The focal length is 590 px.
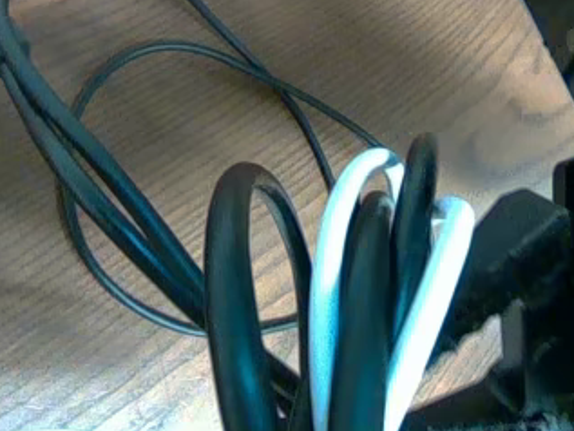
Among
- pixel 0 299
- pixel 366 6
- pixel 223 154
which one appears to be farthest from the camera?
pixel 366 6

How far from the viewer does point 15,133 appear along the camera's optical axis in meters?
0.254

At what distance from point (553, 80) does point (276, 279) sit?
31.3cm

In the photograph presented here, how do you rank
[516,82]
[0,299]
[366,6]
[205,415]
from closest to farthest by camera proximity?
[0,299], [205,415], [366,6], [516,82]

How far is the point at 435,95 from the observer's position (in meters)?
0.393

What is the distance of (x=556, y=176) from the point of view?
14.7 centimetres

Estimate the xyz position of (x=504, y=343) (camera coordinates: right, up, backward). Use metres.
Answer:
(0.051, -0.030, -0.136)

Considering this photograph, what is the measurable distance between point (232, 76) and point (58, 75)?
0.286ft

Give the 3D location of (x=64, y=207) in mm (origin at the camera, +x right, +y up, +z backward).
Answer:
(-94, 3, -255)

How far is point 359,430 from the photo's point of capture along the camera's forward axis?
69 millimetres

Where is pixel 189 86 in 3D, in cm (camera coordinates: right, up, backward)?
(-4.9, 6.5, -29.9)

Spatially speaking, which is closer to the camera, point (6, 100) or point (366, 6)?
point (6, 100)

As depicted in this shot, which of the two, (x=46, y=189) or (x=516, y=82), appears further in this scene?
(x=516, y=82)

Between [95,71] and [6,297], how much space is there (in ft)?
0.356

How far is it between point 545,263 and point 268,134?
0.212m

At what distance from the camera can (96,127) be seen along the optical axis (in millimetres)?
271

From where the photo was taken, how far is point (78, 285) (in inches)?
9.99

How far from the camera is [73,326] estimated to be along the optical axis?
24.9 centimetres

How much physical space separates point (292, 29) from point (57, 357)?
0.215 metres

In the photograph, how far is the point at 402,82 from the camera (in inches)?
14.90

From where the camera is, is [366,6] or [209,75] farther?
[366,6]

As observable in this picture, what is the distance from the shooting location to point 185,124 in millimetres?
295

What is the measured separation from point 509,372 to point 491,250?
0.036 metres
